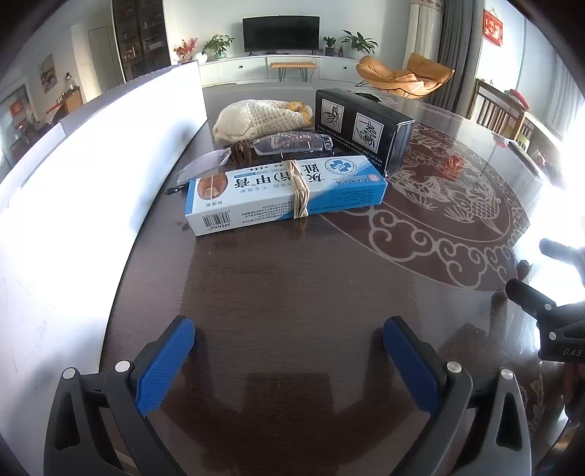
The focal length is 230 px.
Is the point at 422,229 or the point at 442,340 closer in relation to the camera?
the point at 442,340

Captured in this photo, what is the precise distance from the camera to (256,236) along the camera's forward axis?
5.35 inches

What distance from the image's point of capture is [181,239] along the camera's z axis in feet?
0.447

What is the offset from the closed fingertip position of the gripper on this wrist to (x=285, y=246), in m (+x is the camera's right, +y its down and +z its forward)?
(0.000, -0.038, 0.001)

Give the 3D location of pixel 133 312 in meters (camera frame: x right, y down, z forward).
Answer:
(-0.092, 0.036, 0.109)

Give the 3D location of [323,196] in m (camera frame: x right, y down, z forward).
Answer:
(0.023, -0.034, 0.136)

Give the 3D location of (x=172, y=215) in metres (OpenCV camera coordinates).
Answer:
(-0.084, -0.027, 0.150)

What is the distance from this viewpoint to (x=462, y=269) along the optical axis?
119mm

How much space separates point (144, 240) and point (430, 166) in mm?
274

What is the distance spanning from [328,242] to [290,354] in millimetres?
68

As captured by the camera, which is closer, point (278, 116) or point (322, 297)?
point (322, 297)

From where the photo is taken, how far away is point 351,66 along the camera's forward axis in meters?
1.810

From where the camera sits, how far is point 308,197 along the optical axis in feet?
0.441

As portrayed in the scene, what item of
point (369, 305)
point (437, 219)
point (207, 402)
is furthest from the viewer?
point (437, 219)

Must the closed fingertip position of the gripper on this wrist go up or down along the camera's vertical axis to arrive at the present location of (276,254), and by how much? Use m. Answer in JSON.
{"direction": "up", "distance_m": 0.033}

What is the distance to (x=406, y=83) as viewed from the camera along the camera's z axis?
123.3 cm

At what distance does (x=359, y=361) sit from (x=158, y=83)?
0.250 meters

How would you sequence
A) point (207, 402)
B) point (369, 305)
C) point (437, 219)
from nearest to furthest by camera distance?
point (207, 402) → point (369, 305) → point (437, 219)

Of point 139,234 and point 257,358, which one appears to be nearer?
point 257,358

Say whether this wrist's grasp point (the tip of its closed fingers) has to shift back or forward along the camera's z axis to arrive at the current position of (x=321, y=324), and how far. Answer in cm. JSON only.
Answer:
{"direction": "back", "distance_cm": 2.6}

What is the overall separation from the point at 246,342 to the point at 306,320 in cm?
3.1

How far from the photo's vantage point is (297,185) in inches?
5.17

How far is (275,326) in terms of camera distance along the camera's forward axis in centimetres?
10.5

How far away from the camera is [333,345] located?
0.324 feet

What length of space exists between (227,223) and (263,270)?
0.126 feet

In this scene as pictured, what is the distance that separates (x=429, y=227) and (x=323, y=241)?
0.271ft

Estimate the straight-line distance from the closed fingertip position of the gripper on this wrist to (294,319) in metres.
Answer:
0.024
